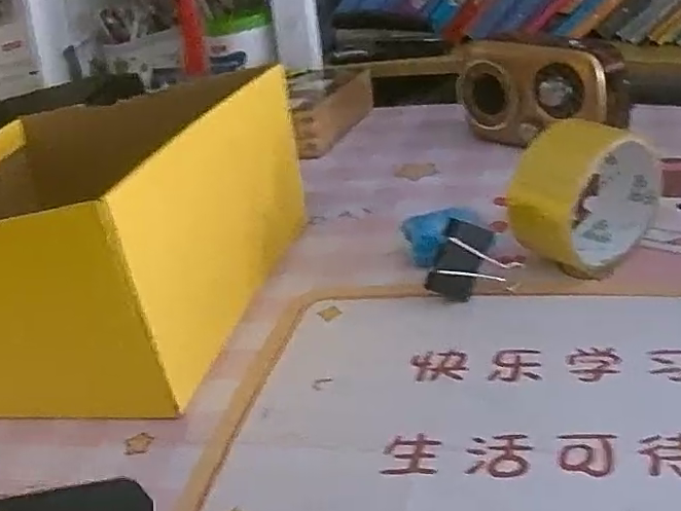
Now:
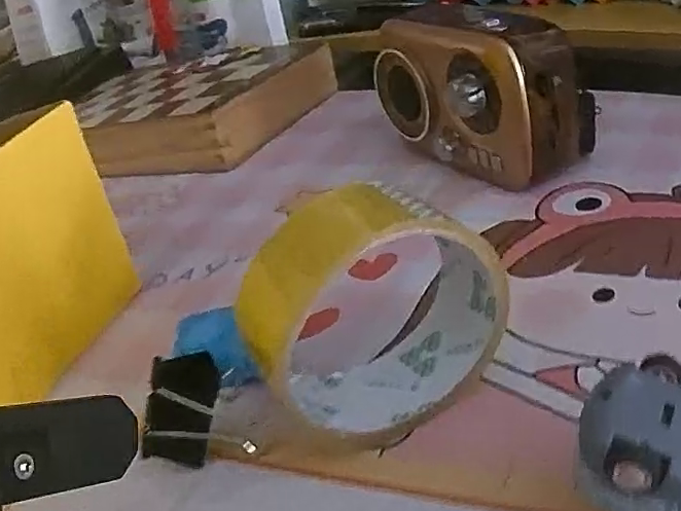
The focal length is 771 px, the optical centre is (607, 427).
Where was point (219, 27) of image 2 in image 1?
[238, 58]
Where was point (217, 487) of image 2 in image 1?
[489, 309]
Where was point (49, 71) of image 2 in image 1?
[67, 94]
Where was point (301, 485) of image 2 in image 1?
[554, 300]
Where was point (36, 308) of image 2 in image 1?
[259, 218]
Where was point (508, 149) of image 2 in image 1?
hidden
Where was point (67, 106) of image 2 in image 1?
[279, 67]
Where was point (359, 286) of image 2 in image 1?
hidden
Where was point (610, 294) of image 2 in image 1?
out of view
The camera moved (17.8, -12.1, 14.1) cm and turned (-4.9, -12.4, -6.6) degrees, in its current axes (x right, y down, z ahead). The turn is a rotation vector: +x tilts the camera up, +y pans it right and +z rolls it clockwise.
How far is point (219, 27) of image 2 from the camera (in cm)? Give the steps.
Match in image 1: (238, 58)
Lens distortion: too large to triangulate
Depth by eye ≈ 60.5 cm
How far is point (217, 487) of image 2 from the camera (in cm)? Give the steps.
Match in image 1: (489, 309)
Lens distortion: too large to triangulate
Depth by eye ≈ 25.8 cm
